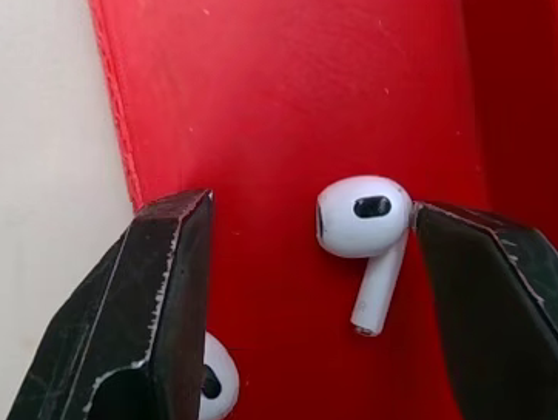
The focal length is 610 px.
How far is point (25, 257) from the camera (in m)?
0.111
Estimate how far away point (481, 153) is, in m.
0.119
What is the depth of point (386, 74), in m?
0.117
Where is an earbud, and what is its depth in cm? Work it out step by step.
Position in the image: (364, 212)
Opposite edges: (363, 176), (363, 334)
Span in the image = 334 − 176 = 158 px
Real span ≈ 2.8 cm
Distance = focal length × real span / span in the image = 610 × 2.8 / 158 = 10.8 cm
